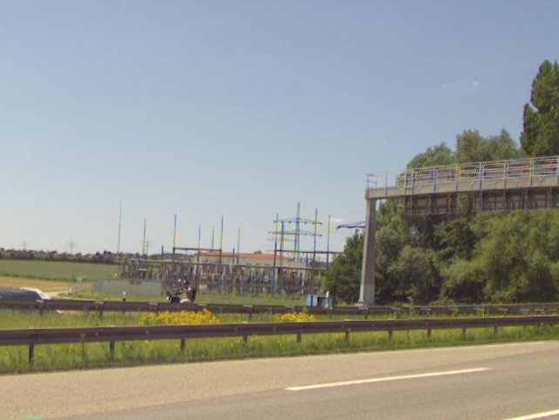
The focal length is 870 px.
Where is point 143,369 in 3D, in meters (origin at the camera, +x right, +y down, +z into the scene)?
(-2.61, 2.95, 16.37)

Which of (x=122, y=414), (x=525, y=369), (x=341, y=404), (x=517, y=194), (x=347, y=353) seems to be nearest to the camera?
(x=122, y=414)

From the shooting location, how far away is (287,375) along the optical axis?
15.7 meters

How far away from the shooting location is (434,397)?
1281 cm

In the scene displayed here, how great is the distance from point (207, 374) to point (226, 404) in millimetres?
4022

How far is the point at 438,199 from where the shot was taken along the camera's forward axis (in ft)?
181

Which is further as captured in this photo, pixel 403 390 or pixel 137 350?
pixel 137 350

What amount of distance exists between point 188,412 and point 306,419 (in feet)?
5.24

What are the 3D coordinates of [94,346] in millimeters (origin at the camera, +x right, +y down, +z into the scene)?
(-4576, 3237, 20968)

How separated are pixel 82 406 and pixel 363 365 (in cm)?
849

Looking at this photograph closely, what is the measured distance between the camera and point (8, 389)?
12625 millimetres

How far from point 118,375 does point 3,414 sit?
4.97 m

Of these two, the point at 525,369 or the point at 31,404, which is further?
the point at 525,369

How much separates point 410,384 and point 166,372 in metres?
4.46

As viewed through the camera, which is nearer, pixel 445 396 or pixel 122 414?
pixel 122 414

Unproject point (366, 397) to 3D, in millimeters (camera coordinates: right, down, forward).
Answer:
(1232, 2609, 12692)

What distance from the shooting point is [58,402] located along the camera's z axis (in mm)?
11403

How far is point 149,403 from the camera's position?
11.4 metres

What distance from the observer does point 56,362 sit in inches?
656

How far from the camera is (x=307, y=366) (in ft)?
58.5

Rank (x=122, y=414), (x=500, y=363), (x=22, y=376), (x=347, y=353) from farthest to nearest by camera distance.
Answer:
(x=347, y=353) > (x=500, y=363) > (x=22, y=376) > (x=122, y=414)

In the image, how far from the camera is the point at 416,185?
54947mm

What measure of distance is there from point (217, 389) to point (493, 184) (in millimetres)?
40353
